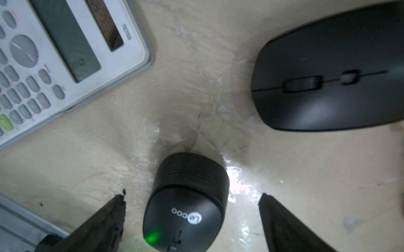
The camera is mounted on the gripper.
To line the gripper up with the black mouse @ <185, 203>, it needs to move 0.7 cm left.
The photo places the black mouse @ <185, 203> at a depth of 9.2 cm.
